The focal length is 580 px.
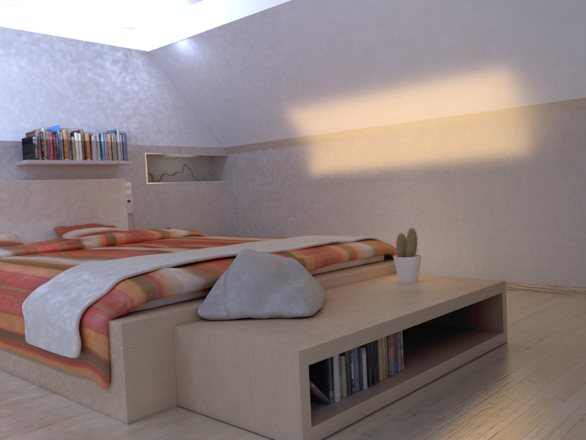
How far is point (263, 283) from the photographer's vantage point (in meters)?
2.33

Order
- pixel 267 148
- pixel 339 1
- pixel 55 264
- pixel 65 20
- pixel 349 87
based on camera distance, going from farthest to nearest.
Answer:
pixel 267 148
pixel 65 20
pixel 349 87
pixel 339 1
pixel 55 264

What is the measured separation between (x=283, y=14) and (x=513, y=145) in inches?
77.9

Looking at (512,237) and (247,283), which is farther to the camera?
(512,237)

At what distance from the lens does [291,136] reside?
5573 mm

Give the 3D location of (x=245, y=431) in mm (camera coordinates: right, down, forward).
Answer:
(-157, 703, 1943)

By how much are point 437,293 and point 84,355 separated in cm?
148

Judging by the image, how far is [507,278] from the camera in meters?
4.27

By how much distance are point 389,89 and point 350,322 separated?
9.27ft

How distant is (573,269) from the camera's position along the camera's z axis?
12.9 ft

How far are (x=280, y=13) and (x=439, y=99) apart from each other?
137 cm

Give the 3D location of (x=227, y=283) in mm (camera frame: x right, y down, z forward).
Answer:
(-265, 258, 2360)

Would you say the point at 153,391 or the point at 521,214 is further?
the point at 521,214

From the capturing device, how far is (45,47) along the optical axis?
4.93 m

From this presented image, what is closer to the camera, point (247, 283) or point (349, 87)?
point (247, 283)

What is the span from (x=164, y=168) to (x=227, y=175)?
0.67m

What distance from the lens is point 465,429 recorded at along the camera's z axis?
186 centimetres

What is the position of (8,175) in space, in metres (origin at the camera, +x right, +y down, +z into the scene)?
(-2.26, -0.35, 4.70)

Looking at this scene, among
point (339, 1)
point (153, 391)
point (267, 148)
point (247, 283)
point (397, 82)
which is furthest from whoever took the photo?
point (267, 148)

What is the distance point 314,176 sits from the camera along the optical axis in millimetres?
5504

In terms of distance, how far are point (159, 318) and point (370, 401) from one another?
2.68ft

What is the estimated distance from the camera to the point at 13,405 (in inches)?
91.9

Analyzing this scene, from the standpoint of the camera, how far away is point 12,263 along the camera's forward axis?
3.06 meters
